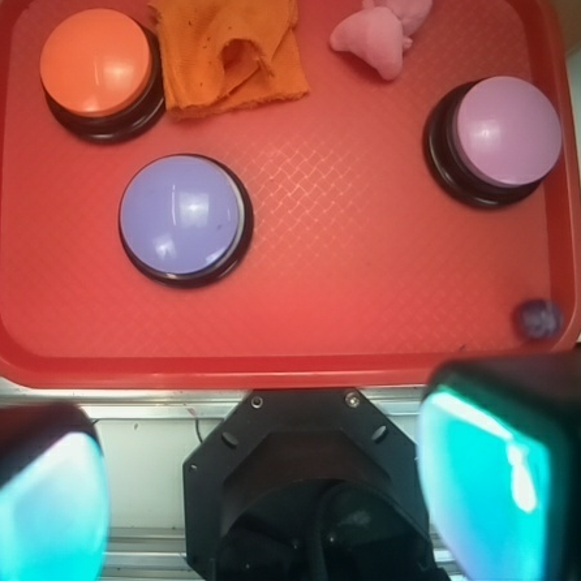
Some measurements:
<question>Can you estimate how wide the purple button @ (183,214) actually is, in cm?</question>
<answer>8.0 cm</answer>
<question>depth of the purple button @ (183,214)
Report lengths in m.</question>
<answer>0.251 m</answer>
